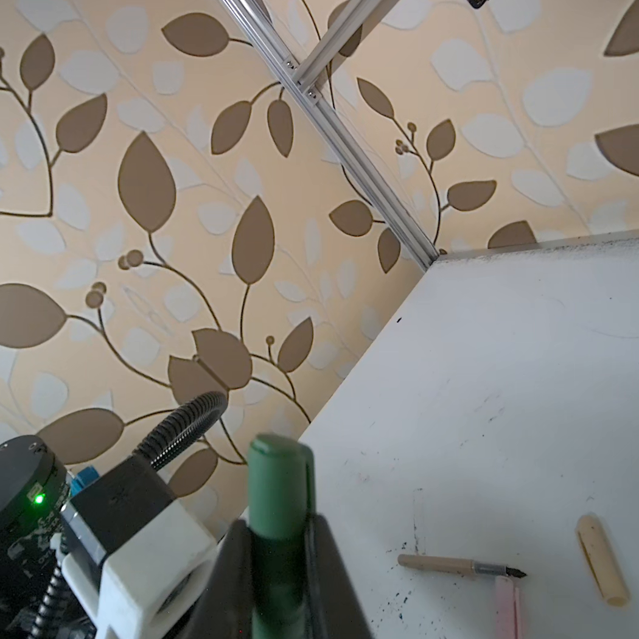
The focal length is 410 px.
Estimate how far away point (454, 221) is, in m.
0.759
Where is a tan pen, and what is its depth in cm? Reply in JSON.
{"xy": [446, 565], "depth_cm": 37.9}
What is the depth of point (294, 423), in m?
0.808
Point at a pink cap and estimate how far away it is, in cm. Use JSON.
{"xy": [507, 595], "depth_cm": 32.8}
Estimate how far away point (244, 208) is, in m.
0.761
